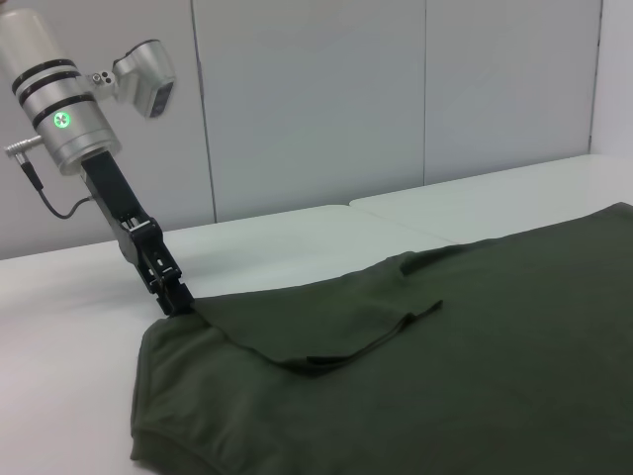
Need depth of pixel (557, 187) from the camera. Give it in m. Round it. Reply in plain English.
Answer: The depth of pixel (557, 187) is 0.96m.
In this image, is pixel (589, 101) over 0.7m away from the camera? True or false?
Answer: True
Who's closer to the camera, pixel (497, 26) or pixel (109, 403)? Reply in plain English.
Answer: Comparing pixel (497, 26) with pixel (109, 403), the nearer to the camera is pixel (109, 403).
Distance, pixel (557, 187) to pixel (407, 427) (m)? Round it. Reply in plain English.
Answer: The segment joining pixel (557, 187) and pixel (407, 427) has a length of 0.71m.
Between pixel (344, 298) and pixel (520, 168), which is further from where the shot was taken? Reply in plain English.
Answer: Of pixel (520, 168) and pixel (344, 298), the camera is farther from pixel (520, 168).
